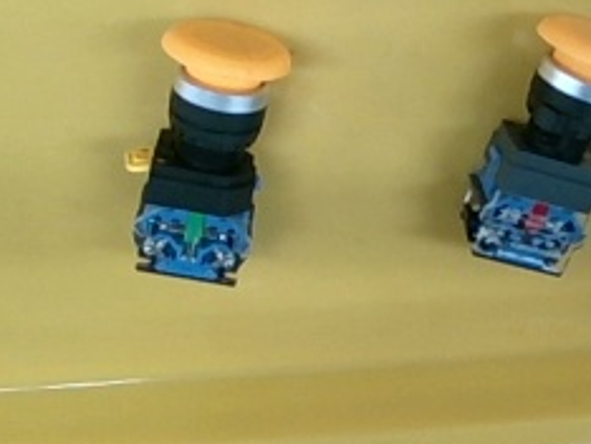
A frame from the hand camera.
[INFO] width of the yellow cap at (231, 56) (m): 0.037
